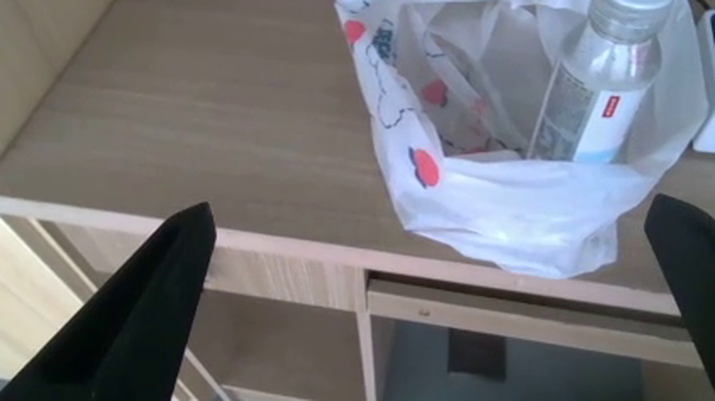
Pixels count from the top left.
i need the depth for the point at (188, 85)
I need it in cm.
54.3 cm
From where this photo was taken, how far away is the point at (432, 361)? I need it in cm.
110.4 cm
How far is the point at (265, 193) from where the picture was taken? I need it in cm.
46.0 cm
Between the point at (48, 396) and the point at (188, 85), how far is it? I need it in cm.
49.9 cm
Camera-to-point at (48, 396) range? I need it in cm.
7.6 cm
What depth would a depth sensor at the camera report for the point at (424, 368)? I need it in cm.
109.6 cm
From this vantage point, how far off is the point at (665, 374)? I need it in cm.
98.1 cm
